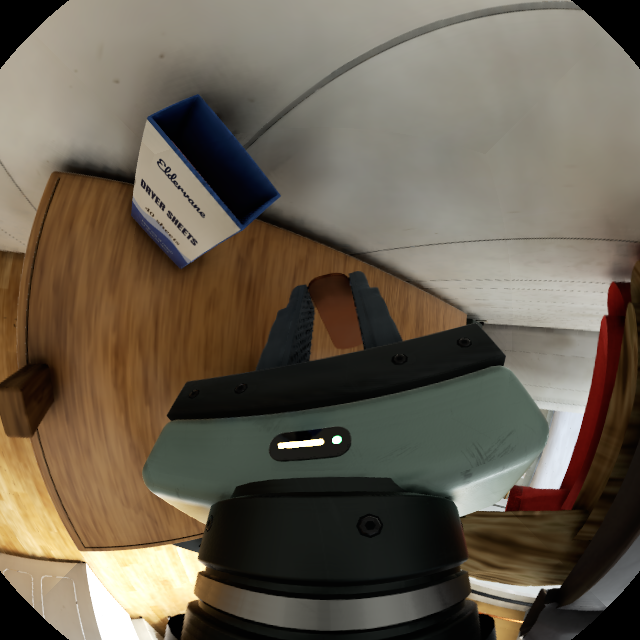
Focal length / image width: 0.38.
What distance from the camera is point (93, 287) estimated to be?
0.165m

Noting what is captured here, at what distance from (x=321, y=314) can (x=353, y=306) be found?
0.028 m

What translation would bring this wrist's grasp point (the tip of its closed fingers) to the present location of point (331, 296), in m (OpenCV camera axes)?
(0.000, 0.002, 0.005)

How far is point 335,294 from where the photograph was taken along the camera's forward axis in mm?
188

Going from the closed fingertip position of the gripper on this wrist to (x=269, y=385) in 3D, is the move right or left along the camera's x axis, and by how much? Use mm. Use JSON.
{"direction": "left", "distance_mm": 24}

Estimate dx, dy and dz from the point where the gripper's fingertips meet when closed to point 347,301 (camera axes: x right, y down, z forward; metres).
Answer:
(0.014, 0.006, 0.012)

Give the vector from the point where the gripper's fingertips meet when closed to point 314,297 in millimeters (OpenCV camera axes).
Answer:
(-13, 3, 4)

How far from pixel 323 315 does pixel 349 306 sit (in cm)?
2.4

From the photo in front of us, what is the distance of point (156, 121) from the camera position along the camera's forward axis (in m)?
0.078

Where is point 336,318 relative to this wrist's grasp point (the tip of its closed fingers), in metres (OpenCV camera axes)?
(0.006, 0.019, 0.031)

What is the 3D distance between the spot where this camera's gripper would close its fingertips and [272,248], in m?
0.164

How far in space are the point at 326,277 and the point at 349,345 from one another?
112mm

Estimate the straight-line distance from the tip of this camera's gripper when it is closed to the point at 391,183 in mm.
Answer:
130

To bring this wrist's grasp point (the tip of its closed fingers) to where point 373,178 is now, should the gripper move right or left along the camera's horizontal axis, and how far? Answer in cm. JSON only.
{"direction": "right", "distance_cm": 4.3}

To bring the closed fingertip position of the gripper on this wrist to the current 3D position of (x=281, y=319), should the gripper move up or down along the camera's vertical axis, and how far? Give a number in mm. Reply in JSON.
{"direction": "down", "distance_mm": 20}

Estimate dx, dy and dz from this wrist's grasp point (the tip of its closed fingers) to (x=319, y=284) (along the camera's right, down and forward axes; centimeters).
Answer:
(-0.9, -0.5, -0.8)

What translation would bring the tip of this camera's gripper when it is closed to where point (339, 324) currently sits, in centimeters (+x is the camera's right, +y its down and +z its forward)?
(0.9, 2.5, 4.0)

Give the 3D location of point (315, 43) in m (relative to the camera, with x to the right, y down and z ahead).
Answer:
(-0.002, -0.143, 0.068)

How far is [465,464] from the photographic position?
3.5 cm

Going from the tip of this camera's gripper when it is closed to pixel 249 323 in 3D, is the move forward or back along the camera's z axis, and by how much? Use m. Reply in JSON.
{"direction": "forward", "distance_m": 0.111}
